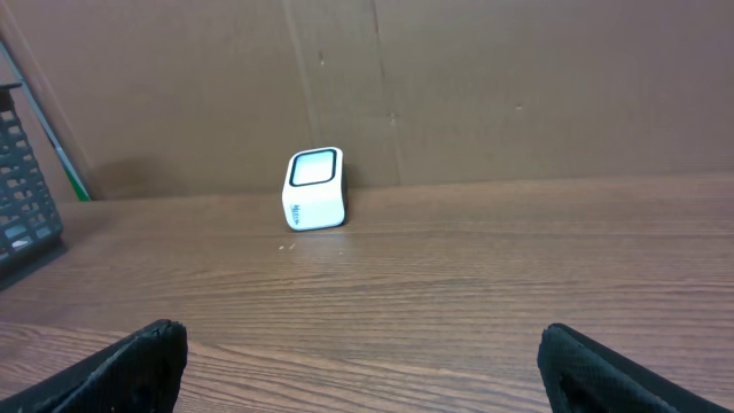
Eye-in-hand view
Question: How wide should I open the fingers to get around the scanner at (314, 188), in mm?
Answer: around 94 mm

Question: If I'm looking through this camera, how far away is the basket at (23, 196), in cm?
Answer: around 57.8 cm

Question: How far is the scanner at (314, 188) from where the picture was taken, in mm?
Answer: around 544 mm

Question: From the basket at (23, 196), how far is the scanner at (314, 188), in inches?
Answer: around 18.3 in

